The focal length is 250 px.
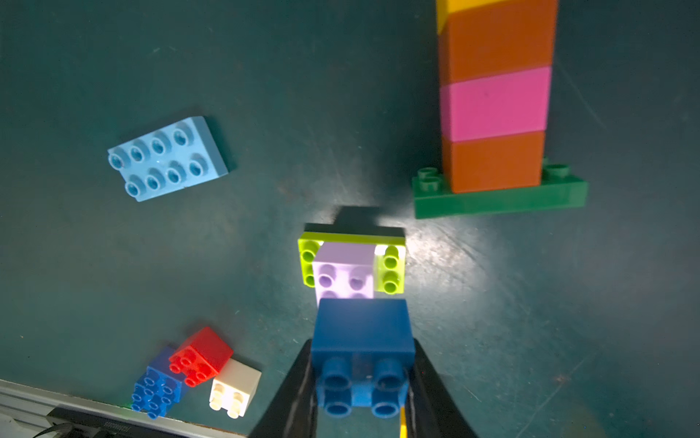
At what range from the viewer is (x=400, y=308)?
8.5cm

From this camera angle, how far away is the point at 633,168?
11.4 centimetres

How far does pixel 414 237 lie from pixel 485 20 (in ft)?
0.319

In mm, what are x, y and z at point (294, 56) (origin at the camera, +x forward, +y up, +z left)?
(121, 73, 30)

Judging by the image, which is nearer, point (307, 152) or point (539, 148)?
point (539, 148)

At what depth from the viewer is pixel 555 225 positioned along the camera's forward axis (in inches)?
5.09

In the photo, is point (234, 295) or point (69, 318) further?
point (69, 318)

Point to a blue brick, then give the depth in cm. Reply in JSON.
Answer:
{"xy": [362, 333], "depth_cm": 7.7}

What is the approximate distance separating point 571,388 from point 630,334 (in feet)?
0.167

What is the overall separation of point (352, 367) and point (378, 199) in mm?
85

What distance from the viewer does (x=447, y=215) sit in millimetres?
105

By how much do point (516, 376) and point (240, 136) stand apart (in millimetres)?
232

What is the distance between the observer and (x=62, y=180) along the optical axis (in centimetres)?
17.9

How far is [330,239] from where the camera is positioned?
14.5 cm

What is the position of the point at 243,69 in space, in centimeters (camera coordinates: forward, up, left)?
(12.8, 7.1, 5.8)

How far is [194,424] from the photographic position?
0.910 feet

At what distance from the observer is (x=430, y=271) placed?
0.499ft

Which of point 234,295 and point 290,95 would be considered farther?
point 234,295
